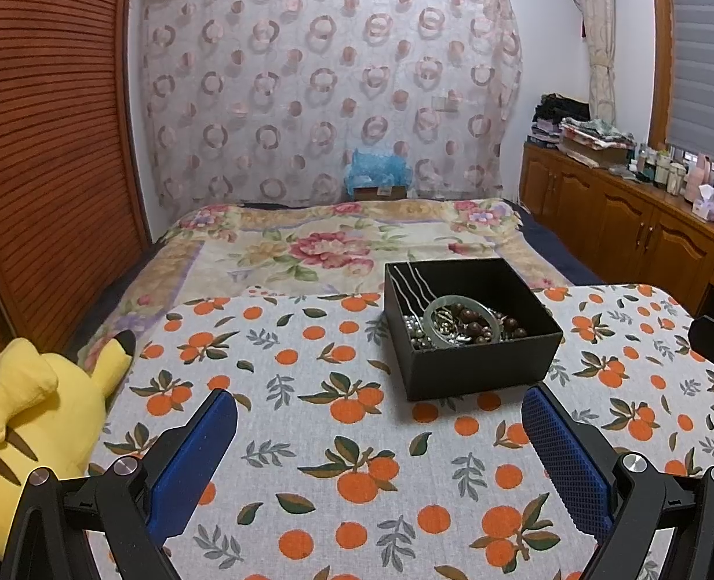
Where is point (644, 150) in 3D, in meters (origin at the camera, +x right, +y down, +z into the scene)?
(1.546, -0.766, 1.360)

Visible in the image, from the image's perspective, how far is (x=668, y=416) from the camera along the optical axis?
220 millimetres

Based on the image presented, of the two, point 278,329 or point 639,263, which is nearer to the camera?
point 278,329

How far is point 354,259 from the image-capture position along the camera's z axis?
3.554 feet

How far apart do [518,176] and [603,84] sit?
88.7 centimetres

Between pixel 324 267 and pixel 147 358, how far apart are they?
2.472 feet

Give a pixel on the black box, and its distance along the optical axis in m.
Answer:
(474, 359), 0.250 m

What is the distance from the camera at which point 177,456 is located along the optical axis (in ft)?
0.24

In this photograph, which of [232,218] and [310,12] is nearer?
[232,218]

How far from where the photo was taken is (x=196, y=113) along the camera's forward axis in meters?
1.77

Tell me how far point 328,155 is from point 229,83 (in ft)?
2.48

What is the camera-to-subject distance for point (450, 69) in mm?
1768

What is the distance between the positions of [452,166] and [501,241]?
103.0 centimetres

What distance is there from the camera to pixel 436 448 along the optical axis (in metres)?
0.23

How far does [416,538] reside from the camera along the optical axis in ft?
0.58

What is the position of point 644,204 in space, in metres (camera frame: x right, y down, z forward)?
(1.228, -0.374, 1.135)

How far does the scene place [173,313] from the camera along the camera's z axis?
0.38 meters

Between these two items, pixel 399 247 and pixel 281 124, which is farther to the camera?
pixel 281 124
